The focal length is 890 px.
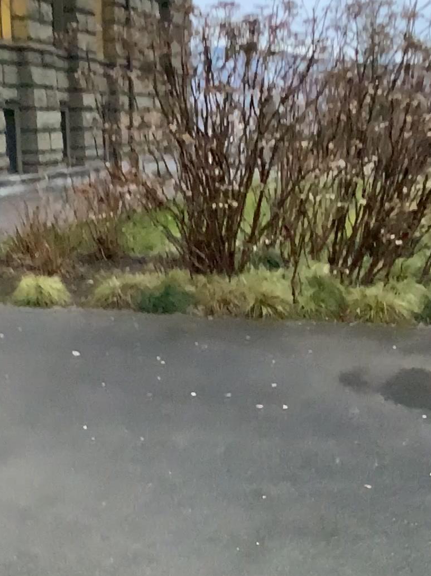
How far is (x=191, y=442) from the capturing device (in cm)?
433

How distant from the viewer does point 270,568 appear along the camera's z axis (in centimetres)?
312

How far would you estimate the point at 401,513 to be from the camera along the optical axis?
3610mm

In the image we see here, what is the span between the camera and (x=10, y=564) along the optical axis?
306cm

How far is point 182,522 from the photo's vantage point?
3481 mm

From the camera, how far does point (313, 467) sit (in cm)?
408

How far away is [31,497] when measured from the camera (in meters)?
3.63

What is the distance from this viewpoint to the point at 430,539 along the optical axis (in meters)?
3.38

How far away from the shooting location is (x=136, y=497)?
3700mm
